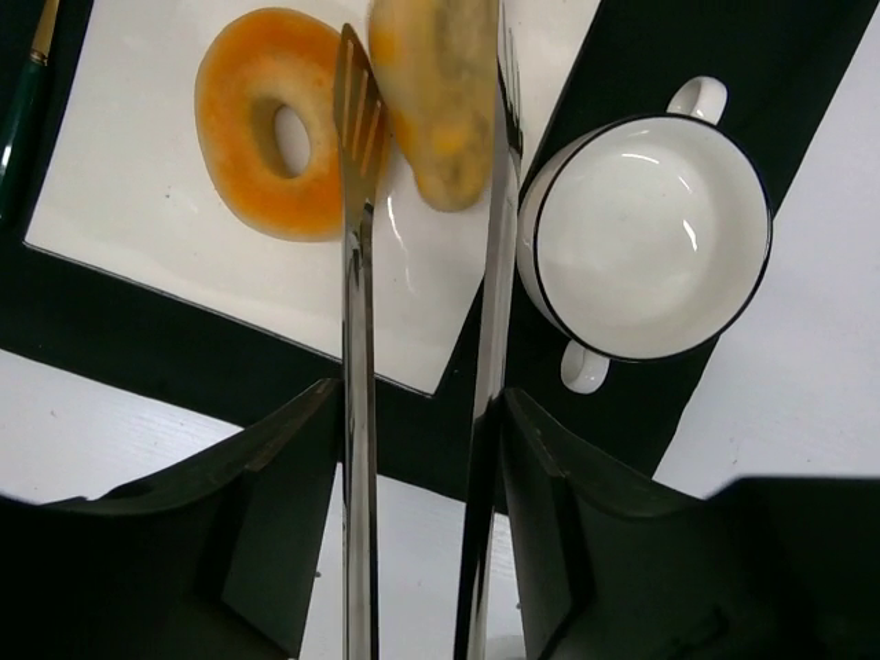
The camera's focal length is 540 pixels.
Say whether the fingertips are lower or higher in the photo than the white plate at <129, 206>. lower
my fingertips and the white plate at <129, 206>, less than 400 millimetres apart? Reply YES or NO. YES
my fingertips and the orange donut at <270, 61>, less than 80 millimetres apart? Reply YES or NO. NO
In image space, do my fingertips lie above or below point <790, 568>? above
